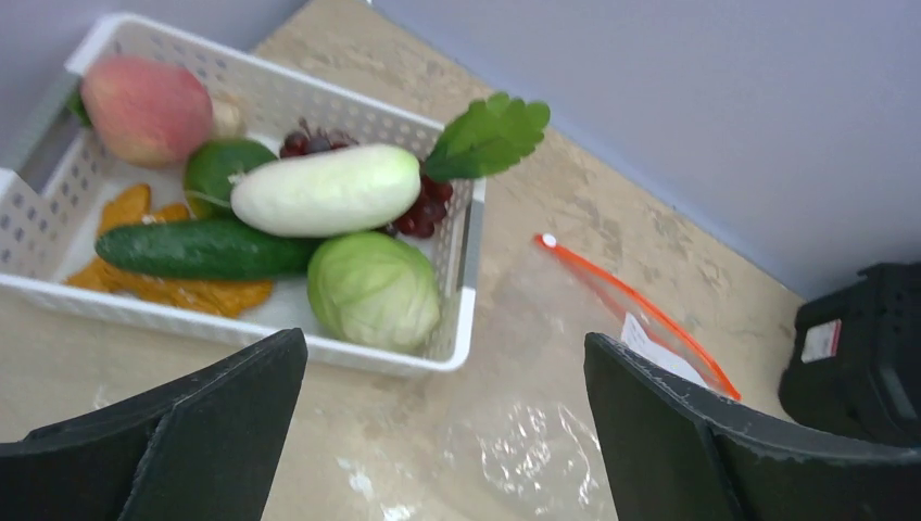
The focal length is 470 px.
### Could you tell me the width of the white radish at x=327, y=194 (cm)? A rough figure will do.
Approx. 6 cm.

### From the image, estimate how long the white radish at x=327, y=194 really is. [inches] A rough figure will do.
Approx. 5 in.

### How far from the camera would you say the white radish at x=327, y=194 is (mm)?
Approx. 313 mm.

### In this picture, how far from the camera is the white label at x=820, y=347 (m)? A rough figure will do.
Approx. 0.54 m.

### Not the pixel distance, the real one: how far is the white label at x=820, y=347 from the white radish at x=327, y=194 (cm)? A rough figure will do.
Approx. 57 cm.

